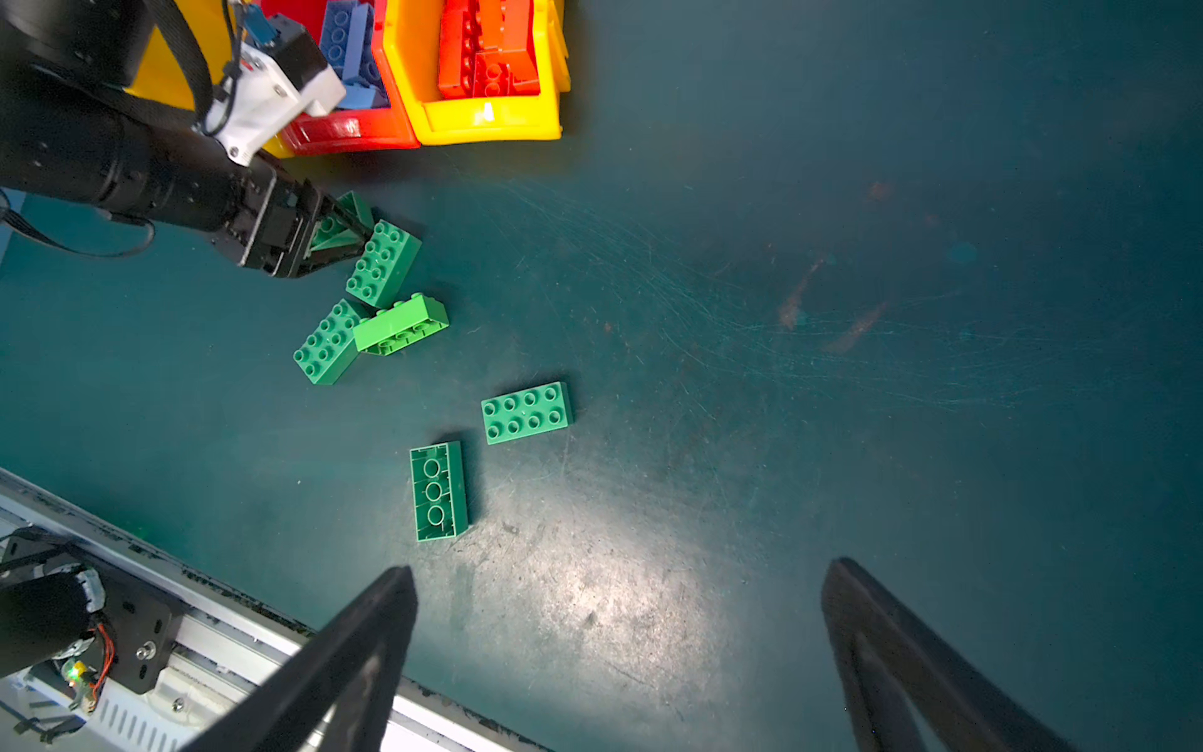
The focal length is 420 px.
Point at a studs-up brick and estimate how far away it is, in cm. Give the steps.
Location: (390, 252)
Endpoints: (365, 301), (400, 229)
Span in pixels = √((400 - 365)² + (301 - 229)²) = 80 px
Actual span ≈ 6.2 cm
Distance = focal length · actual span / span in pixels = 420 · 6.2 / 80 = 32.5 cm
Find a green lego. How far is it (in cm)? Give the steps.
Location: (532, 411)
Endpoints: (485, 423), (569, 402)
Span in pixels = √((569 - 485)² + (423 - 402)²) = 87 px
Actual span ≈ 6.6 cm
Distance = focal length · actual span / span in pixels = 420 · 6.6 / 87 = 31.9 cm
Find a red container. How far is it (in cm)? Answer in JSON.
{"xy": [348, 129], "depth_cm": 34.7}
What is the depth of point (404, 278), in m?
0.365
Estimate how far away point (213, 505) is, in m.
0.368
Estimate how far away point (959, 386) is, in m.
0.287
